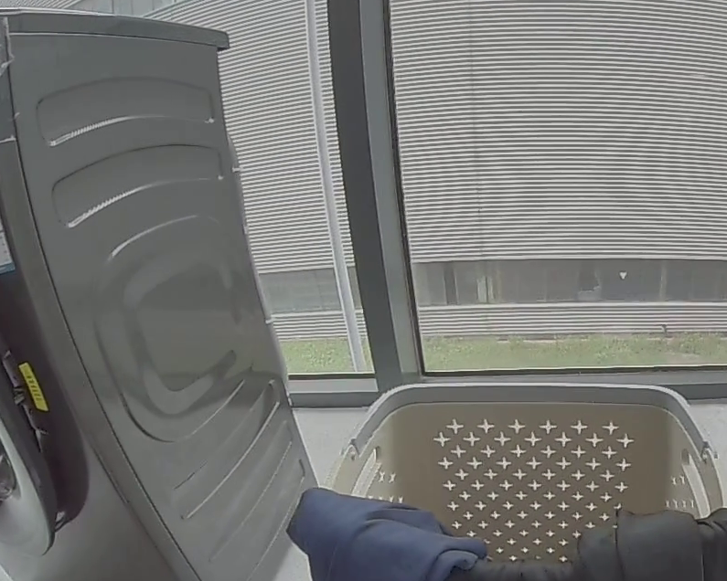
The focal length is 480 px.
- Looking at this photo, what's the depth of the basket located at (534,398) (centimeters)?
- 54.2 centimeters
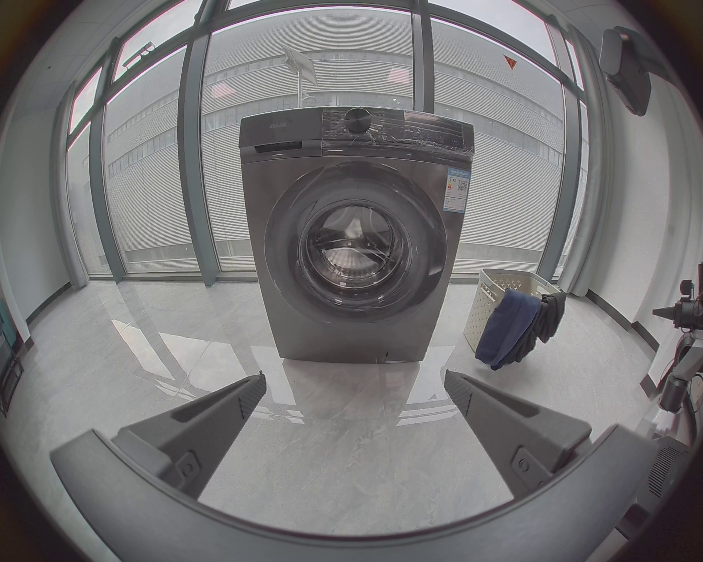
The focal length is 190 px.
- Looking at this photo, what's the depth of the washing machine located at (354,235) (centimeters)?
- 49.8 centimeters
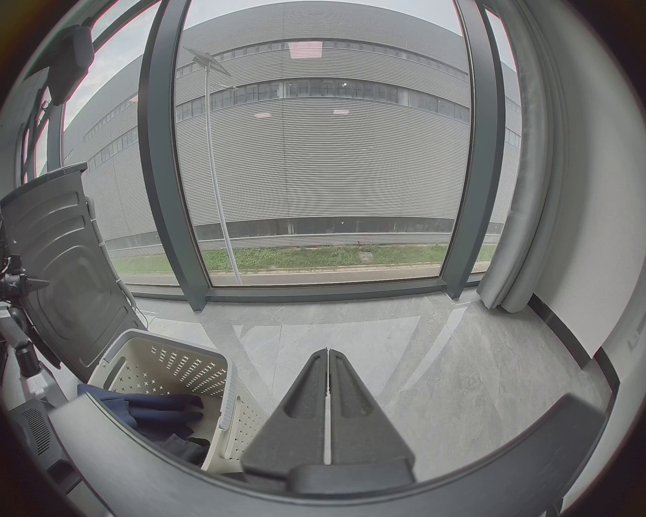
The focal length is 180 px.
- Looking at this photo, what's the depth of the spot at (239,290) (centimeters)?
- 92.1 centimeters
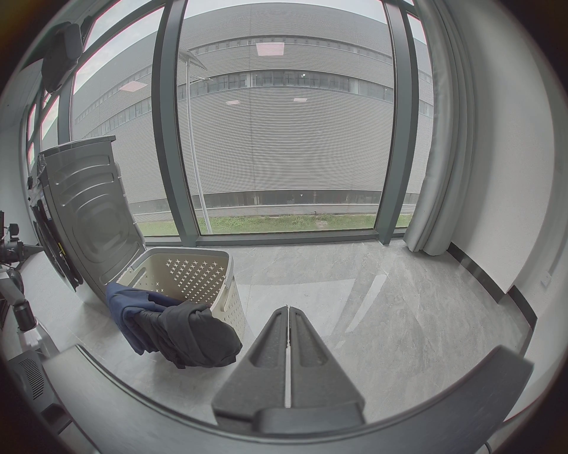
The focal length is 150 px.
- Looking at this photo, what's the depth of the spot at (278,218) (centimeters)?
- 111.4 centimeters
